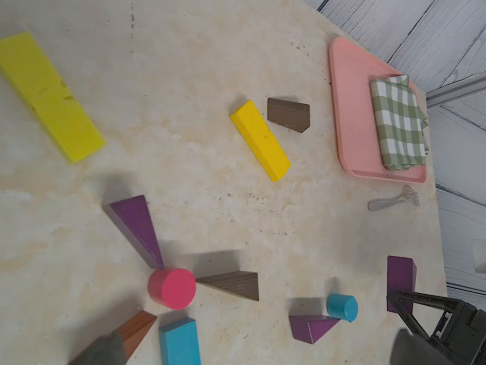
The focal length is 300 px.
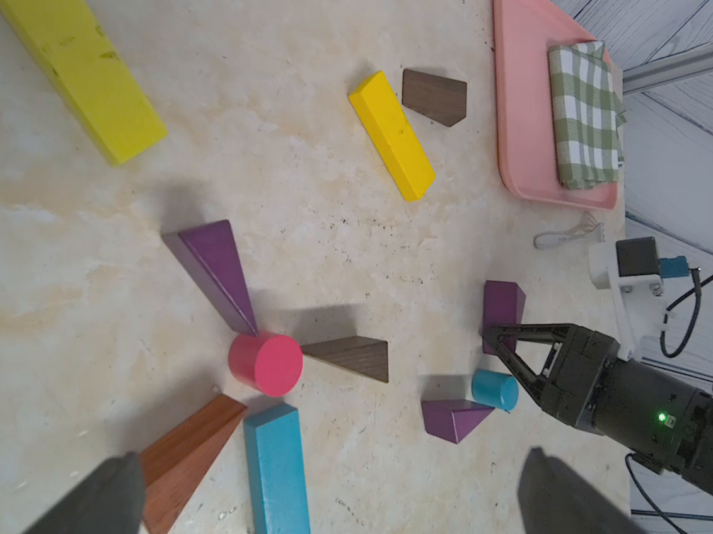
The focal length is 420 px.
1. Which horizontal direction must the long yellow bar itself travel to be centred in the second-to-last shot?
right
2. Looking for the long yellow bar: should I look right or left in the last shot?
left
